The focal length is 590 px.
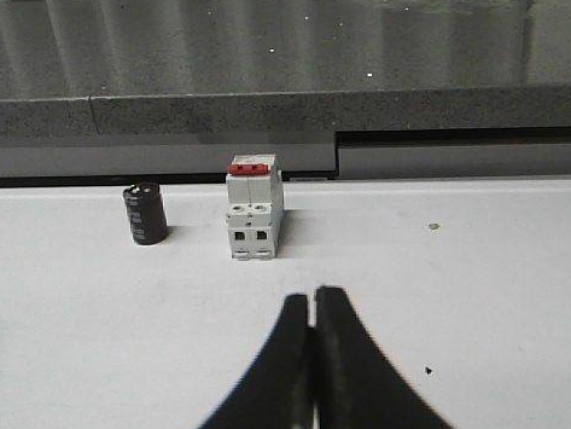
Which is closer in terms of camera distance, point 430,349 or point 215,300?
point 430,349

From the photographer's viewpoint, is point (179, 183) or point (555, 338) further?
point (179, 183)

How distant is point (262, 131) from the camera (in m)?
0.56

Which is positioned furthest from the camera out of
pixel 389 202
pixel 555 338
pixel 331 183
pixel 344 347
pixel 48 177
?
pixel 48 177

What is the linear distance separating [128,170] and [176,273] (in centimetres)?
18.2

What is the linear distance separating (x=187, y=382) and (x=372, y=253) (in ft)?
0.58

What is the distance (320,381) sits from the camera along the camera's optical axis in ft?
0.31

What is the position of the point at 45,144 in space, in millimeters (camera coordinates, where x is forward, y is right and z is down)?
(609, -241, -71)

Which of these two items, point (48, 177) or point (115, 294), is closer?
point (115, 294)

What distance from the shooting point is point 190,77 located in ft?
1.96

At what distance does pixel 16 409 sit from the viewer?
1.192 ft

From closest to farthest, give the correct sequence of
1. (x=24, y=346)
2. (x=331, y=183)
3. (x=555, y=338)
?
(x=555, y=338)
(x=24, y=346)
(x=331, y=183)

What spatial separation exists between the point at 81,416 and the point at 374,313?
19.0 cm

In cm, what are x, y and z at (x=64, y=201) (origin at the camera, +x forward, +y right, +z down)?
(59.1, -21.4, -1.4)

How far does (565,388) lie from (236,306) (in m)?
0.21

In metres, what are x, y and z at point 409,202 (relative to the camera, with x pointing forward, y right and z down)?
(0.538, 0.113, -0.011)

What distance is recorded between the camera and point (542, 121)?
0.52 metres

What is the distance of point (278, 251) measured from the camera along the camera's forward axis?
485 millimetres

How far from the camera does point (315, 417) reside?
102mm

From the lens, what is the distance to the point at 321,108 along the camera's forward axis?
54.0cm

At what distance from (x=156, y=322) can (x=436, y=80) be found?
0.33 m

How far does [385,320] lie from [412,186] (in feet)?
0.65

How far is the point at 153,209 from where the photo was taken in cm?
50.0
